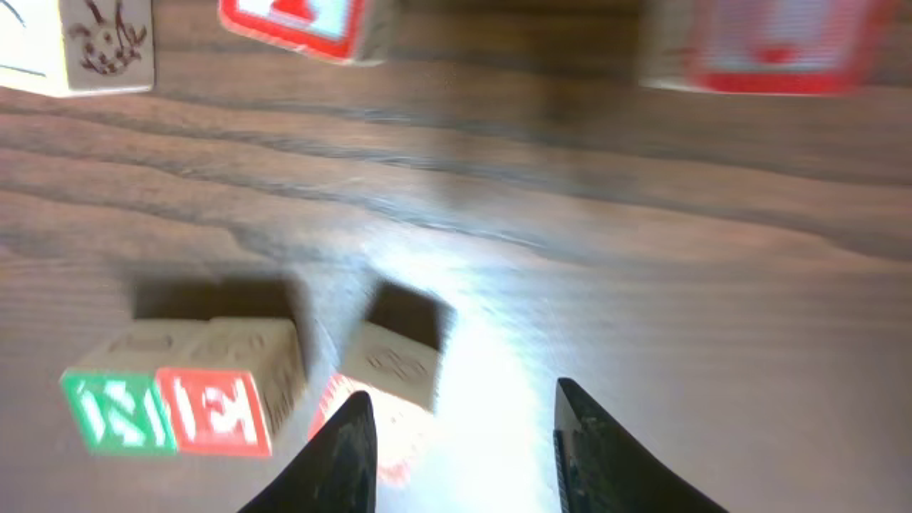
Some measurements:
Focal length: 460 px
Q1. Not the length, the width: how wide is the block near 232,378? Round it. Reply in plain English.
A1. From the image, the width of the block near 232,378 is estimated at 4 centimeters.

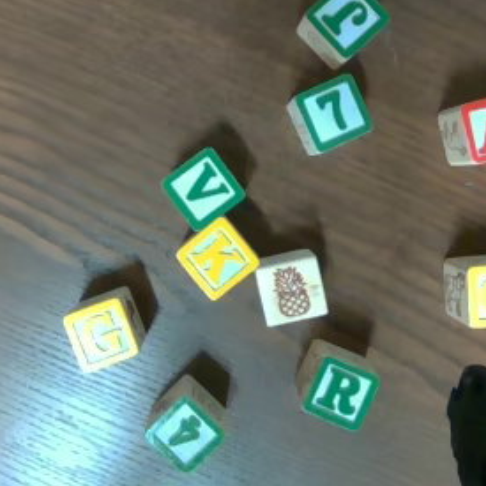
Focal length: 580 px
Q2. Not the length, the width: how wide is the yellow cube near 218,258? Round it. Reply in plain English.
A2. From the image, the width of the yellow cube near 218,258 is estimated at 3 centimeters.

